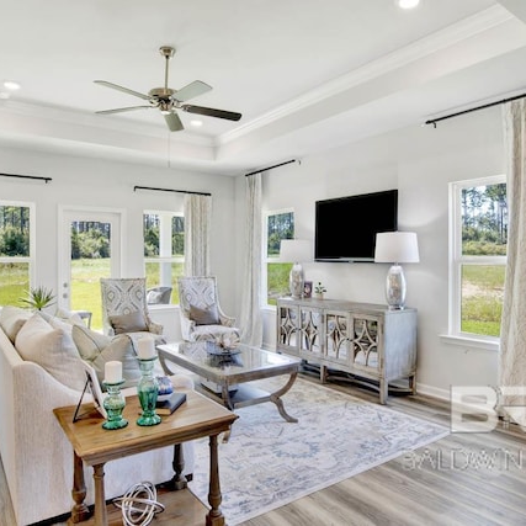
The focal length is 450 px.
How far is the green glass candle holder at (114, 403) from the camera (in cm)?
190.6
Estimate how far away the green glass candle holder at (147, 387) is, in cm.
195.2
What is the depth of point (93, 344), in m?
2.732
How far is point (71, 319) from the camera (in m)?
4.109
